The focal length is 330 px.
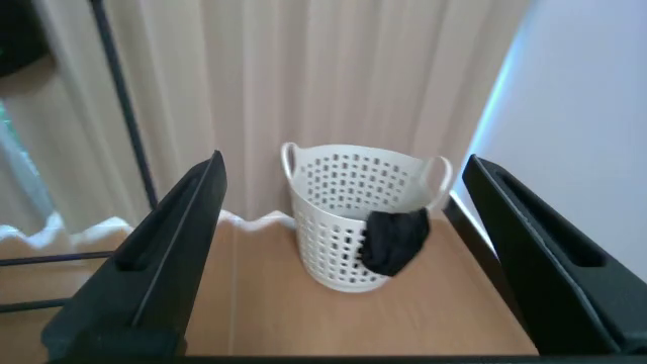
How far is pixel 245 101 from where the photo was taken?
91.8 centimetres

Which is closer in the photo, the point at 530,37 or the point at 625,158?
the point at 625,158

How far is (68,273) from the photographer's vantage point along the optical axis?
978 mm

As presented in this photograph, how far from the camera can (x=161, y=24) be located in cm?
78.1

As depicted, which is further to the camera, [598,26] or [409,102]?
[409,102]

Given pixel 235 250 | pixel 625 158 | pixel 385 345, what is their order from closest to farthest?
1. pixel 625 158
2. pixel 385 345
3. pixel 235 250

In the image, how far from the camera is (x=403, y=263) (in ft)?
2.60

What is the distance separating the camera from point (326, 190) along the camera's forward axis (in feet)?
3.77

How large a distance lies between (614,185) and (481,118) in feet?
1.47

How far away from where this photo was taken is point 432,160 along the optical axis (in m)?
0.96

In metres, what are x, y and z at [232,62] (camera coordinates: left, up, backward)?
(0.238, 0.324, -0.870)

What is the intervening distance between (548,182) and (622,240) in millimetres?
219

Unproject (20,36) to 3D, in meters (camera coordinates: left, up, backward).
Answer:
(0.641, 0.312, -0.685)

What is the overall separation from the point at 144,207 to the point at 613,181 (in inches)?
51.56

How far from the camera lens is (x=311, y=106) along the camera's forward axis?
3.189 ft

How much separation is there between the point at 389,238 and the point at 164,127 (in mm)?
692

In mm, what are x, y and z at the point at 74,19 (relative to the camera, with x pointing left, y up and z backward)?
(573, 380, -745)

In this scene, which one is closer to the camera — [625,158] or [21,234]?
[625,158]

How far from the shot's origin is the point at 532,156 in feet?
3.03

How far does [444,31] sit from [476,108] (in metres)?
0.29

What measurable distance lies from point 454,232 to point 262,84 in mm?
912

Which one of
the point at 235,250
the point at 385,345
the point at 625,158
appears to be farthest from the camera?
the point at 235,250

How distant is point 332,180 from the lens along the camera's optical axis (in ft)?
3.74
